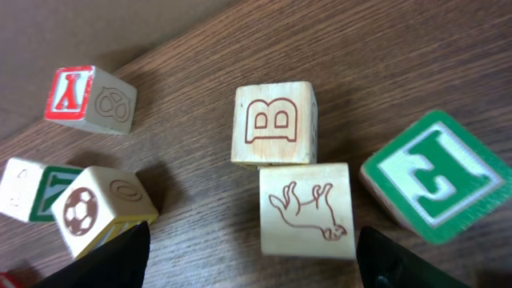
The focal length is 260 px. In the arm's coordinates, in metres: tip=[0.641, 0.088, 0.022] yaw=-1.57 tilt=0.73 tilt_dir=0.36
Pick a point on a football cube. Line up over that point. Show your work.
Football cube: at (105, 206)
Going straight down, the gripper lands at: (268, 233)
Gap right in the picture ≈ -0.066 m
Gap up in the picture ≈ 0.011 m
Picture right, in the arm's axes = (cos(yaw), sin(yaw)) = (cos(-1.57), sin(-1.57)) = (0.001, -1.000)
Picture up, in the arm's axes = (-sin(yaw), cos(yaw)) = (1.000, 0.001)
Move = gap right * picture right + gap up * picture up = -0.066 * (0.001, -1.000) + 0.011 * (1.000, 0.001) = (0.011, 0.066) m
New position = tip + move = (0.641, 0.088) + (0.011, 0.066) = (0.652, 0.154) m
Length of the move = sqrt(0.011^2 + 0.066^2) = 0.067 m
Lined up before moving (within 0.02 m)? 0.067 >= 0.02, so no
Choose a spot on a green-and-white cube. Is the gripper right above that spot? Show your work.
Green-and-white cube: at (29, 188)
Going straight down, the gripper lands at: (268, 233)
Gap right in the picture ≈ -0.118 m
Gap up in the picture ≈ 0.020 m
Picture right, in the arm's axes = (cos(yaw), sin(yaw)) = (cos(-1.57), sin(-1.57)) = (0.001, -1.000)
Picture up, in the arm's axes = (-sin(yaw), cos(yaw)) = (1.000, 0.001)
Move = gap right * picture right + gap up * picture up = -0.118 * (0.001, -1.000) + 0.020 * (1.000, 0.001) = (0.020, 0.118) m
New position = tip + move = (0.641, 0.088) + (0.020, 0.118) = (0.661, 0.206) m
Length of the move = sqrt(0.020^2 + 0.118^2) = 0.120 m
Lined up (within 0.02 m)? 0.120 >= 0.02, so no
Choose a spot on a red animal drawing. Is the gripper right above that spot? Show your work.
Red animal drawing: at (308, 210)
Going straight down, the gripper lands at: (268, 233)
Gap right in the picture ≈ 0.021 m
Gap up in the picture ≈ 0.010 m
Picture right, in the arm's axes = (cos(yaw), sin(yaw)) = (cos(-1.57), sin(-1.57)) = (0.001, -1.000)
Picture up, in the arm's axes = (-sin(yaw), cos(yaw)) = (1.000, 0.001)
Move = gap right * picture right + gap up * picture up = 0.021 * (0.001, -1.000) + 0.010 * (1.000, 0.001) = (0.010, -0.021) m
New position = tip + move = (0.641, 0.088) + (0.010, -0.021) = (0.651, 0.067) m
Length of the move = sqrt(0.010^2 + (-0.021)^2) = 0.023 m
Lined up (within 0.02 m)? 0.023 >= 0.02, so no
